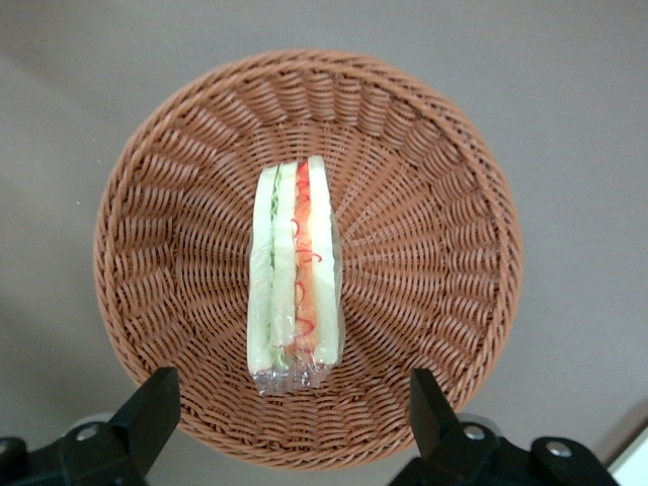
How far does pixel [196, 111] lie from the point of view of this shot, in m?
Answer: 0.262 meters
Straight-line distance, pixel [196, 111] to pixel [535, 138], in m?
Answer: 0.258 meters
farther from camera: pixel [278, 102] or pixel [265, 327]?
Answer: pixel [278, 102]
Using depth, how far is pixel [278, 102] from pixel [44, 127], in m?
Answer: 0.195 meters
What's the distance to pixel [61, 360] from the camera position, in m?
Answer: 0.336 meters
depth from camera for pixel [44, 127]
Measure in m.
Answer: 0.312 meters
